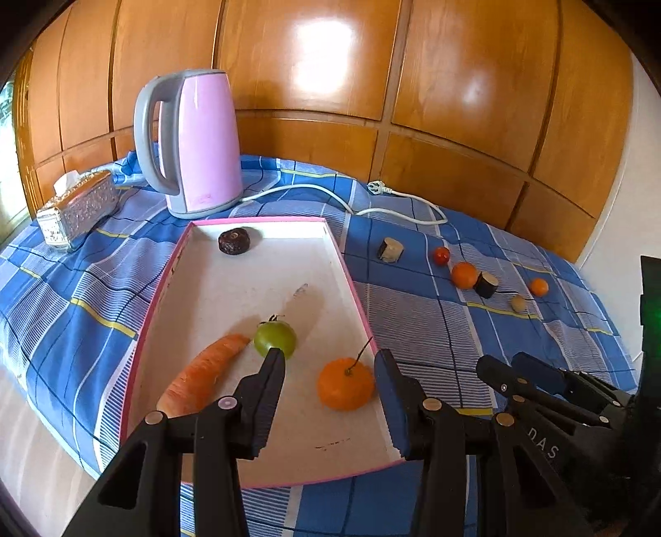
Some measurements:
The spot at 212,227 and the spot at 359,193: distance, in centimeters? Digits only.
29.2
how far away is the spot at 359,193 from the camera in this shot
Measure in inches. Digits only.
18.6
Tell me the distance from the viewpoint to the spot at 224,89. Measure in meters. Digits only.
0.268
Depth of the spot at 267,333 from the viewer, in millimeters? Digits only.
184
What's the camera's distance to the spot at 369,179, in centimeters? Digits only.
52.5
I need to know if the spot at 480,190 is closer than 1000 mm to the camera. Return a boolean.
true
